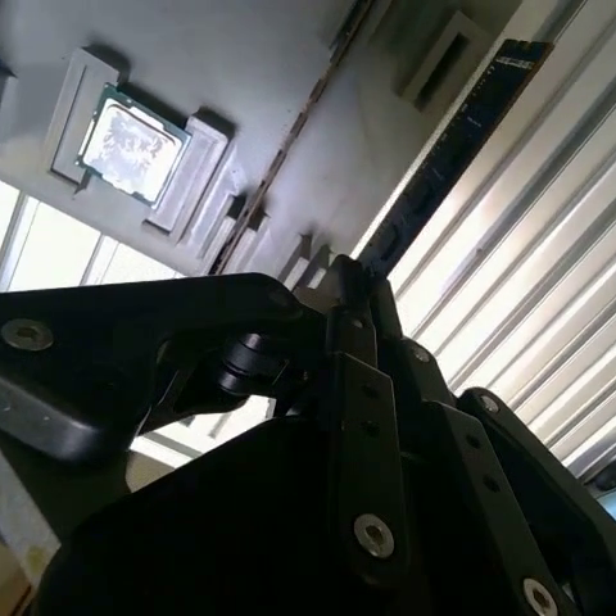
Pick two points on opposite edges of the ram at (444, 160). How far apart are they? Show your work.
True size: about 7.1 cm
Opposite edges: (368, 266), (531, 42)
Apparent size = sqrt((531 - 368)^2 + (266 - 42)^2) = 277 px
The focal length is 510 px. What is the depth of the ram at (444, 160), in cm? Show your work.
Depth = focal length * true size / apparent size = 510 * 7.1 / 277 = 13.1 cm
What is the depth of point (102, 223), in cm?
23.3
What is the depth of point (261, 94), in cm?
20.7
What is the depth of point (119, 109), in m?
0.200
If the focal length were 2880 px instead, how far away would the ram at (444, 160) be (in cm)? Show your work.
Depth = focal length * true size / apparent size = 2880 * 7.1 / 277 = 73.8 cm
